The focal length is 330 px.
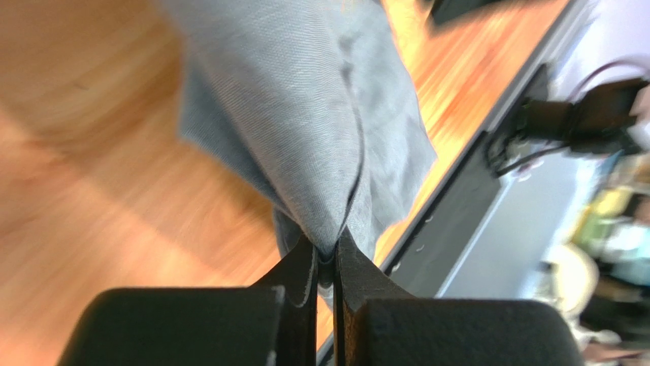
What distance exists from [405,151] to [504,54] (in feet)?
0.800

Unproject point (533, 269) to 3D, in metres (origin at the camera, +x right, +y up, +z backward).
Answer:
(0.459, -0.186, -0.734)

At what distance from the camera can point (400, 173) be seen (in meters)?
0.299

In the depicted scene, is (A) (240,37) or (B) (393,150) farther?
(B) (393,150)

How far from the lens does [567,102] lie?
431 mm

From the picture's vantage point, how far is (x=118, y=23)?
0.164 metres

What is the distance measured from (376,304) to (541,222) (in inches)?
31.40

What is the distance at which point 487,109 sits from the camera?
0.430 m

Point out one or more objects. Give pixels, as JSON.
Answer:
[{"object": "grey shirt", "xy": [305, 114]}]

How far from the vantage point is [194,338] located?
3.0 centimetres

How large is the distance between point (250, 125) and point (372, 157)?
0.146 meters

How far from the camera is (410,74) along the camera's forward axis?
1.033 ft

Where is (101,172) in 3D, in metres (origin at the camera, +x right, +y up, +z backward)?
(-0.122, 0.008, -0.175)

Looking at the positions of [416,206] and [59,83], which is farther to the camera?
[416,206]

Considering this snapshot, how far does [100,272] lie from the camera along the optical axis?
185 mm

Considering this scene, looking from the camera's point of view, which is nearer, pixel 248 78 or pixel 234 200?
pixel 248 78

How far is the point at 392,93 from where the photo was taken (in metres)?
0.280
